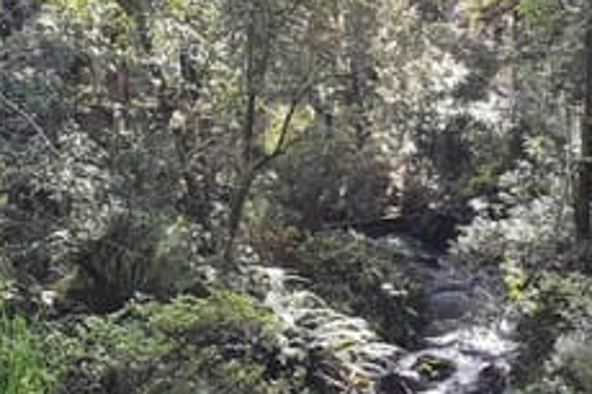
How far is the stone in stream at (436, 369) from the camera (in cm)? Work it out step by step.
Endpoints: (412, 368), (456, 368)
Real size ≈ 39.2 cm
Apparent size = 456 − 412 = 44 px
Focal length ≈ 980 px
Depth = focal length × real size ÷ apparent size = 980 × 39.2 ÷ 44 = 873.1 cm
